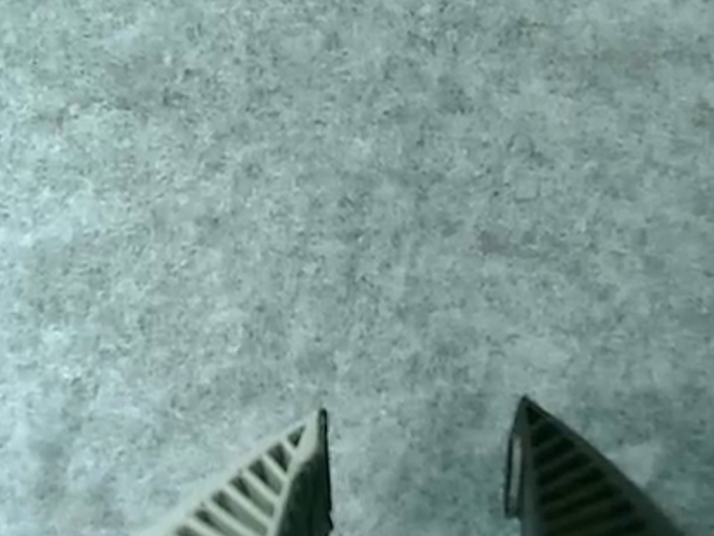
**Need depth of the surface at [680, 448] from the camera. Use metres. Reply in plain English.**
The depth is 0.122 metres.

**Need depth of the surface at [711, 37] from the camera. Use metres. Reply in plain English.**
The depth is 0.141 metres.

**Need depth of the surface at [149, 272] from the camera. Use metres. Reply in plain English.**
The depth is 0.146 metres.

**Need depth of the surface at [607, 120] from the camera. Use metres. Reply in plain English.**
The depth is 0.140 metres.

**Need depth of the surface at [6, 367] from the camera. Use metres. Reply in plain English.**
The depth is 0.146 metres.

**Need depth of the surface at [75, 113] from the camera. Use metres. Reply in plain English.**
The depth is 0.157 metres.

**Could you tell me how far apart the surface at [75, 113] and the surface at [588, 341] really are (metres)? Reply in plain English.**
~0.106 metres

